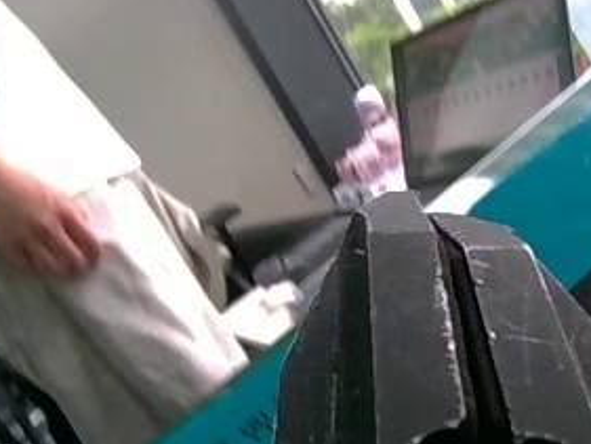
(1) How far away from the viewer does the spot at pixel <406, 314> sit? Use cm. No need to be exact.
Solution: 7 cm
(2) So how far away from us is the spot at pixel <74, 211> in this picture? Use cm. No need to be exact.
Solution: 95 cm
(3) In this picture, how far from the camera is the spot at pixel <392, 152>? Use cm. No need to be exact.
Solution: 102 cm
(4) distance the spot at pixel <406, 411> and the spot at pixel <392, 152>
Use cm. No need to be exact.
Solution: 97 cm
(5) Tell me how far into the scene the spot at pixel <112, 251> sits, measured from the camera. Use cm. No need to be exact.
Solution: 99 cm
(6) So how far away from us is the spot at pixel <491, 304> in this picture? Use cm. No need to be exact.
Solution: 7 cm
